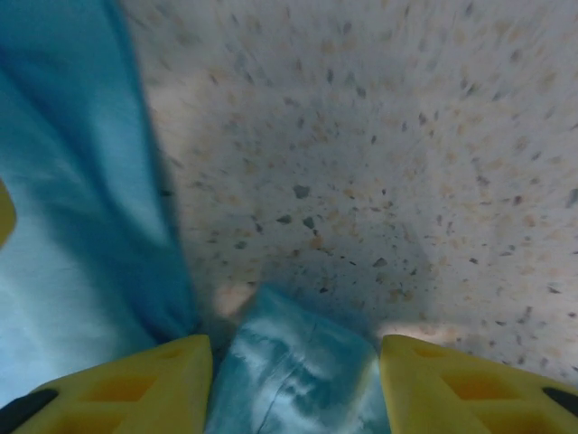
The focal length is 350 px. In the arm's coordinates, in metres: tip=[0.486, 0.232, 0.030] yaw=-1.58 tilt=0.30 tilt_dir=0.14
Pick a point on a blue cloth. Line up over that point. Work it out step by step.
Blue cloth: pixel (295, 374)
Where the gripper would land: (295, 352)
Offset right in the picture: about 0.001 m
Offset up in the picture: about -0.004 m
Picture right, in the arm's axes = (cos(yaw), sin(yaw)) = (cos(-1.58), sin(-1.58)) = (-0.009, -1.000)
Picture up, in the arm's axes = (-sin(yaw), cos(yaw)) = (1.000, -0.009)
Move = offset right * picture right + offset up * picture up = 0.001 * (-0.009, -1.000) + (-0.004) * (1.000, -0.009) = (-0.004, -0.001) m
New position = tip + move = (0.486, 0.232) + (-0.004, -0.001) = (0.482, 0.231) m
Length of the move = sqrt((-0.004)^2 + (-0.001)^2) = 0.004 m
Lined up before the move (within 0.02 m)? 0.004 < 0.02, so yes
